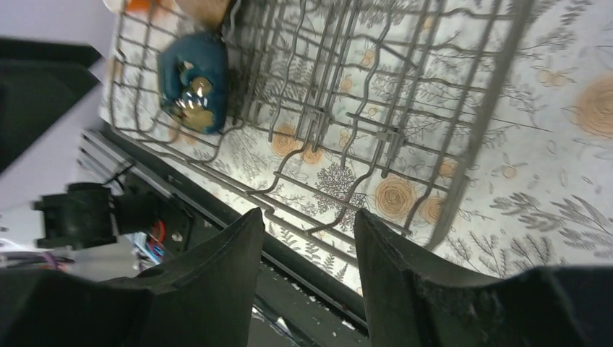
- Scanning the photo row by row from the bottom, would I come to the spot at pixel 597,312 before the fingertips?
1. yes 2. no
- 1
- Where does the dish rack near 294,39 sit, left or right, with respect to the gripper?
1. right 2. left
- 2
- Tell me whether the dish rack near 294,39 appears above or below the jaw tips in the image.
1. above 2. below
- 1
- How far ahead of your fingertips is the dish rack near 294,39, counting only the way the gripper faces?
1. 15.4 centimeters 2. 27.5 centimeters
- 2
